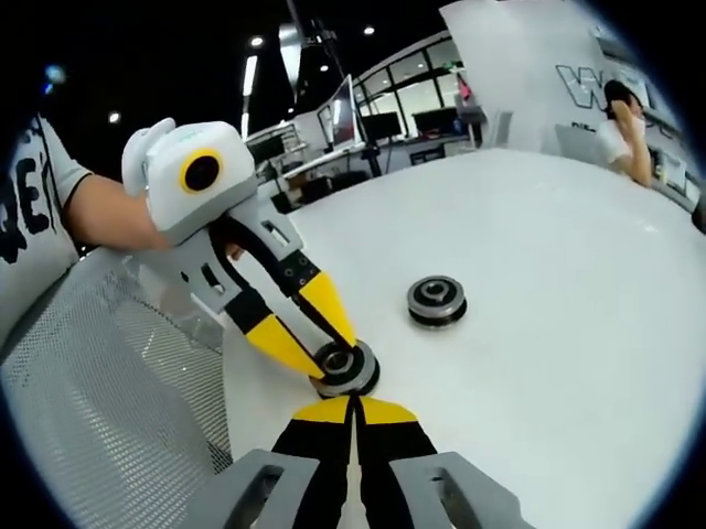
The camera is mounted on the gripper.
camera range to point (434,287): 162mm
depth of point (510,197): 315mm
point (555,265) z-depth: 162mm
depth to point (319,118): 4087mm
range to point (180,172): 66mm
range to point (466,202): 334mm
